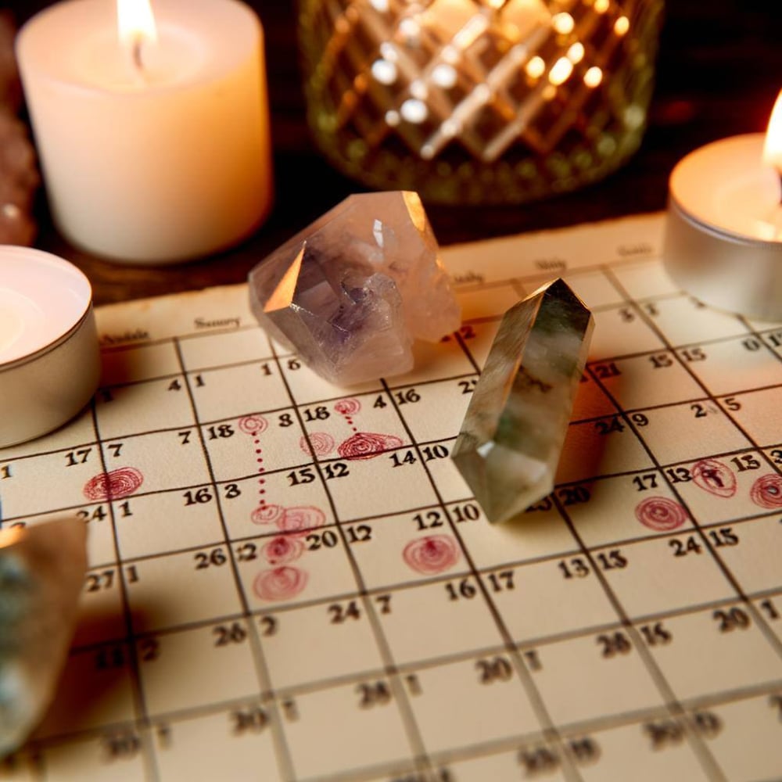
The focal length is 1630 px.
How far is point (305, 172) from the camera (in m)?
0.363
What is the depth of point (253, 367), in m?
0.303
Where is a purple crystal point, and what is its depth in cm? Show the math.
Pixel: (357, 289)
Edge pixels: (268, 333), (437, 249)
Apparent span = sqrt((437 - 268)^2 + (333 - 249)^2) = 189 px
Real span: about 3.4 cm
Depth = focal length * real span / apparent span = 1630 * 3.4 / 189 = 29.3 cm
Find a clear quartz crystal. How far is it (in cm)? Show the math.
Pixel: (524, 401)
Edge pixels: (489, 518), (561, 281)
Apparent span = sqrt((561 - 489)^2 + (518 - 281)^2) = 248 px
Real span: about 4.1 cm
Depth = focal length * real span / apparent span = 1630 * 4.1 / 248 = 26.9 cm
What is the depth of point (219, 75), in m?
0.315
